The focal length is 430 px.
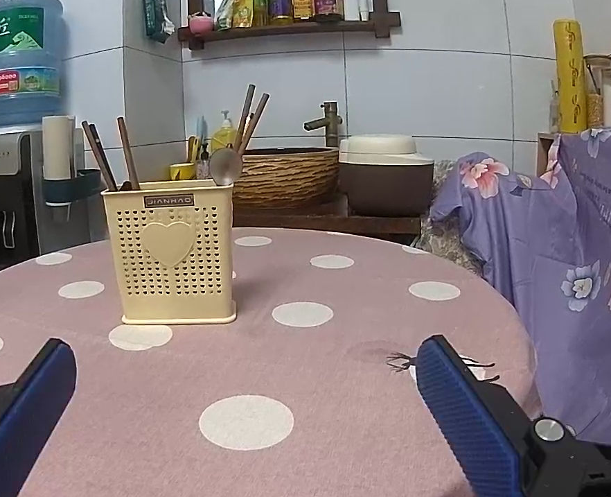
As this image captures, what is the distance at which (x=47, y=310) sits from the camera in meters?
0.473

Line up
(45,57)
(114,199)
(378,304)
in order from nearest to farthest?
(114,199), (378,304), (45,57)

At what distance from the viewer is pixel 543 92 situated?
1.261 meters

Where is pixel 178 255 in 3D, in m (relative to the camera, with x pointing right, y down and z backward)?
(-0.135, 0.008, -0.440)

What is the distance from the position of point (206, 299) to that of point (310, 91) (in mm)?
1105

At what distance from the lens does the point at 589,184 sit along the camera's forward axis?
0.933 metres

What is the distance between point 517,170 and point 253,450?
1.399 meters

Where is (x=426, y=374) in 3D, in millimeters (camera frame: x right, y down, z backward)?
(34, 35, -112)

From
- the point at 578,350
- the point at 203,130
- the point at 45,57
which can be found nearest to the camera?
the point at 578,350

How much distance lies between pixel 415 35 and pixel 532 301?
93.7 cm

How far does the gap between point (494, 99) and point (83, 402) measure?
144.9 centimetres

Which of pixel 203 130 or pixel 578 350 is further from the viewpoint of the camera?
pixel 203 130

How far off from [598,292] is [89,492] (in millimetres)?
1014

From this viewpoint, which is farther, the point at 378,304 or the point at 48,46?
the point at 48,46

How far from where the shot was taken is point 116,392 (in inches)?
12.81

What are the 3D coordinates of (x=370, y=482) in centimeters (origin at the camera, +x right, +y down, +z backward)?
(4.6, 15.0, -24.3)

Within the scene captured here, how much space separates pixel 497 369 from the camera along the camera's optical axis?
1.189 feet

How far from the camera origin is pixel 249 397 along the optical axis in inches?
13.23

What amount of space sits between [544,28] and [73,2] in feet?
5.211

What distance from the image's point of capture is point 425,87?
4.358 ft

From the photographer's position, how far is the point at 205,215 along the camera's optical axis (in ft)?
1.415

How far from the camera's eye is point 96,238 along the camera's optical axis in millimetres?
1204

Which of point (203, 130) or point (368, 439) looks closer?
point (368, 439)
